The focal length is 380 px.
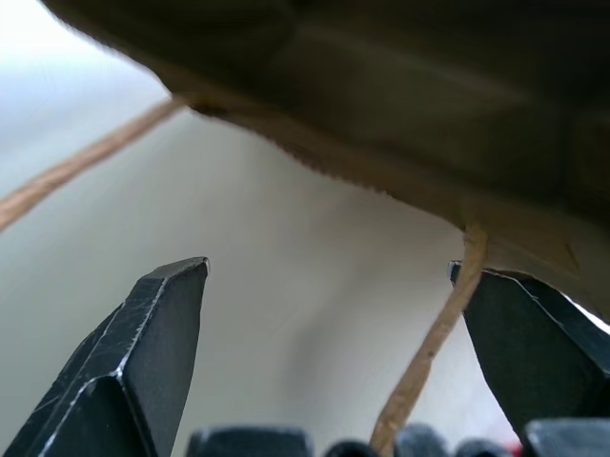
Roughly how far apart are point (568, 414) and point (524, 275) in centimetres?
2.7

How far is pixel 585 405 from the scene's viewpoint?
0.061 metres

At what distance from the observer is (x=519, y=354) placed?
0.077 metres

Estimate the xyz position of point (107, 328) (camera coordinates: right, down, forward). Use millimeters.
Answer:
(-33, 17, 64)

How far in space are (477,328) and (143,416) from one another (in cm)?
7.3

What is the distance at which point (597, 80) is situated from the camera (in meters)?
0.080

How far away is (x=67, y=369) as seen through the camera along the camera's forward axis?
58 mm

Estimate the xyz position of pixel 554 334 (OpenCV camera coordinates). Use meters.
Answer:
(0.046, 0.019, 0.067)

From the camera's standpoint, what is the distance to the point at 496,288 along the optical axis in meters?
0.083

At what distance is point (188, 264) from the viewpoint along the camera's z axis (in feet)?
0.298

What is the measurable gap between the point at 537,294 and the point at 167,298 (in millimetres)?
72

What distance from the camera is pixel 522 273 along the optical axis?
0.080 metres

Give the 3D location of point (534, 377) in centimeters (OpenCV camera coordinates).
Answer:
(4.6, 2.9, 7.3)

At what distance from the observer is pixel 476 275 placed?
89 mm

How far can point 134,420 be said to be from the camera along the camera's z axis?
2.38 inches

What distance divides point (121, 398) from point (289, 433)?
2.7 centimetres
